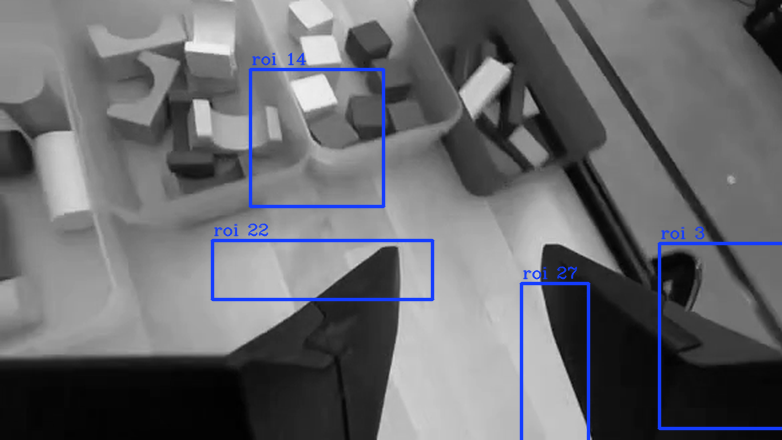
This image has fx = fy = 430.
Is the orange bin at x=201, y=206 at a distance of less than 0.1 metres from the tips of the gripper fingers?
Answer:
No
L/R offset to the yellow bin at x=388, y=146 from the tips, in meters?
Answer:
Left: 0.040 metres
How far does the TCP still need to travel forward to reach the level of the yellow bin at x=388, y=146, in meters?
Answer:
0.233 metres
